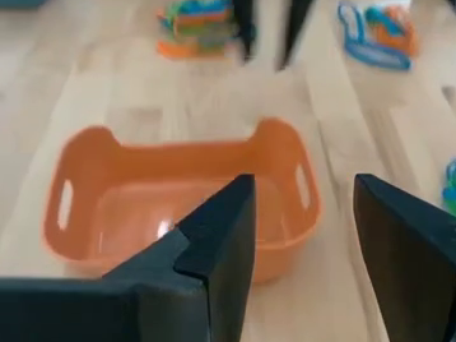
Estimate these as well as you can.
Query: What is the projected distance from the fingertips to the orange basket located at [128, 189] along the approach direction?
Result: 16.9 cm
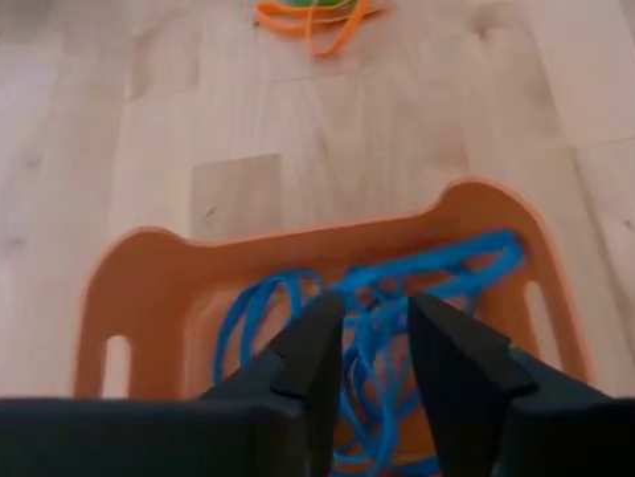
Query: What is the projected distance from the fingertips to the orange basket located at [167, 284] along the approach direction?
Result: 6.0 cm
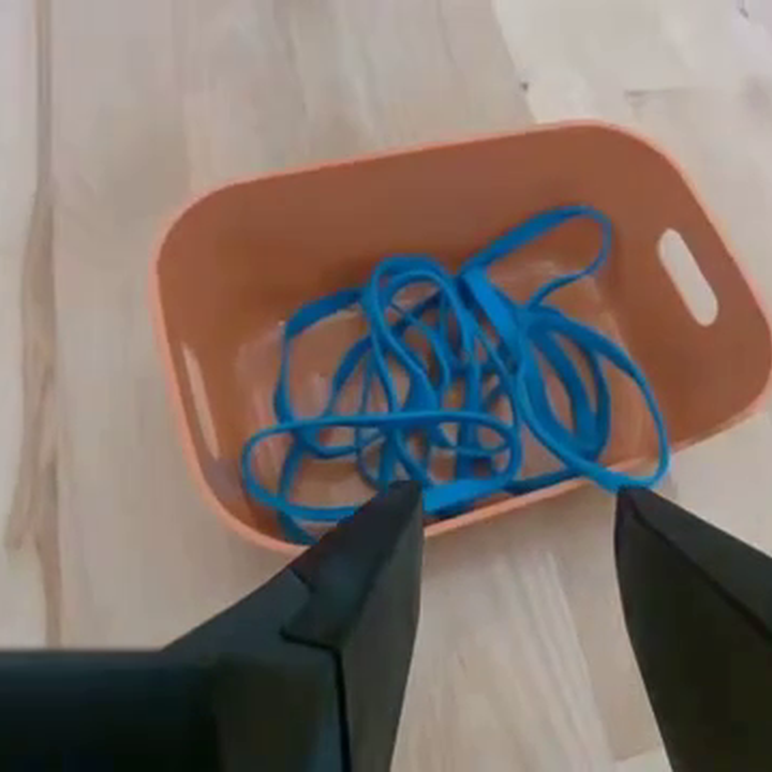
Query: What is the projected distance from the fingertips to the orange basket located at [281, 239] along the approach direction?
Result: 11.1 cm
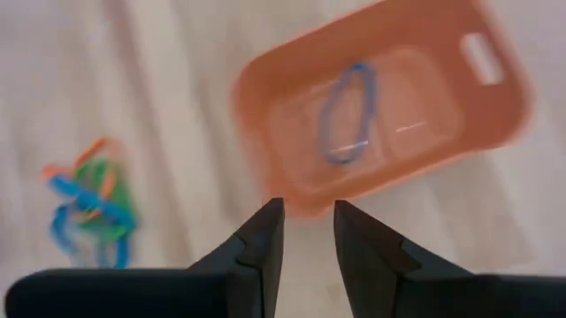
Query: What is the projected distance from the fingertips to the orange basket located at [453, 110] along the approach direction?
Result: 10.7 cm
